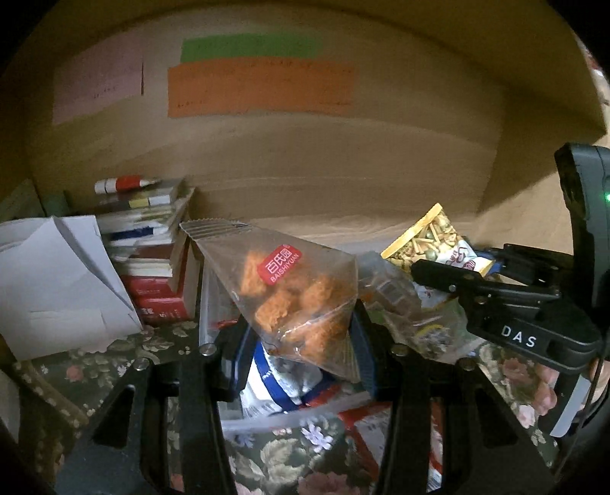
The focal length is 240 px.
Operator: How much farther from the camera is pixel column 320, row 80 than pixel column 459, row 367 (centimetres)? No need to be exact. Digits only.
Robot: 14
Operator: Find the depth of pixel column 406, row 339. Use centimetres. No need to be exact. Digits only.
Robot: 16
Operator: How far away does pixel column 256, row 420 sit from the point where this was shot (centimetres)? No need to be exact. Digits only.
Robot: 10
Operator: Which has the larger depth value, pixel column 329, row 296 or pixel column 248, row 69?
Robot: pixel column 248, row 69
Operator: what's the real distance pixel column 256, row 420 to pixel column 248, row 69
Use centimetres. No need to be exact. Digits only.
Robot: 29
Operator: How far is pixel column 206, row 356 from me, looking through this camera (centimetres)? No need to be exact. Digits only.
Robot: 7
